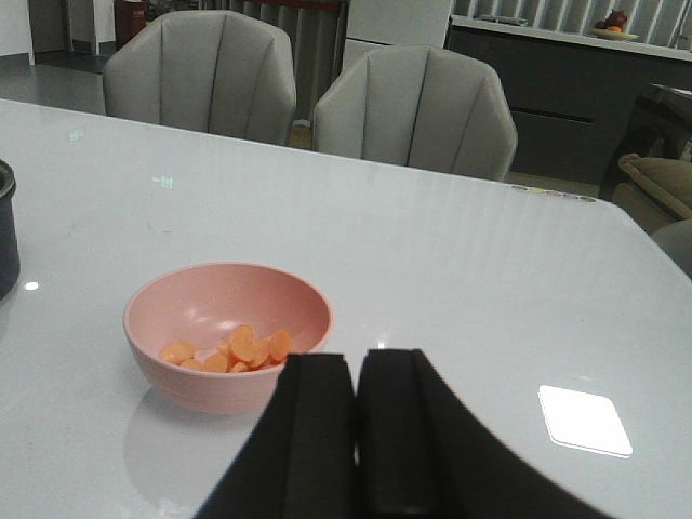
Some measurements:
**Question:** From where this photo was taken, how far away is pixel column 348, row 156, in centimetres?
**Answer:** 133.7 cm or so.

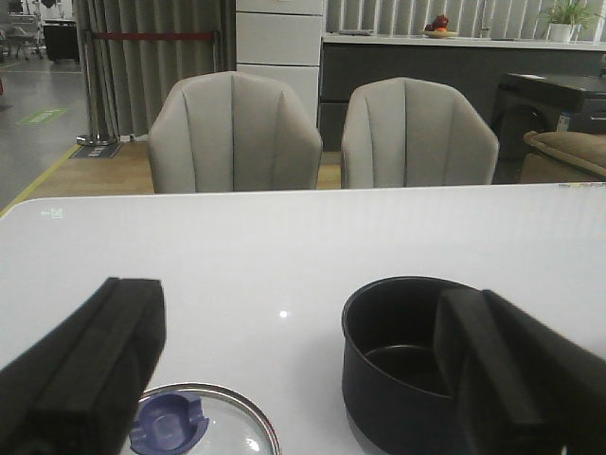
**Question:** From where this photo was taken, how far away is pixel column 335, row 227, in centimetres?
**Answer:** 80.6 cm or so.

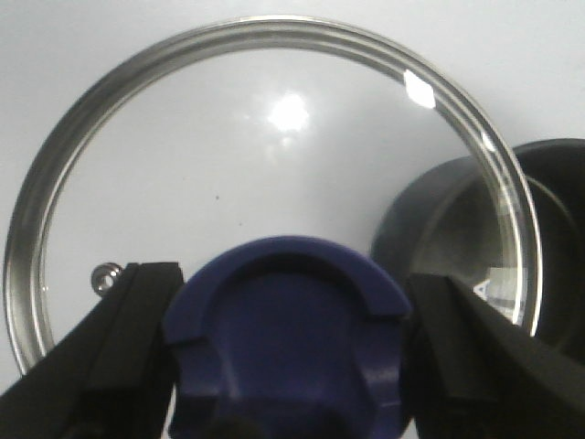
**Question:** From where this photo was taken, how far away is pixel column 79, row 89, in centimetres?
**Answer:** 27.9 cm or so.

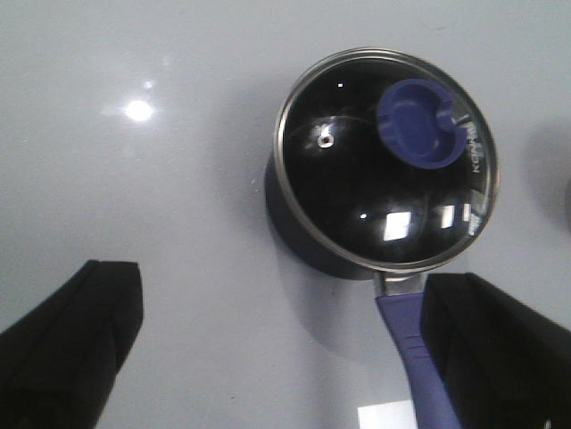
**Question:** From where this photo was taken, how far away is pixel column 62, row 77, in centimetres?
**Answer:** 38.5 cm or so.

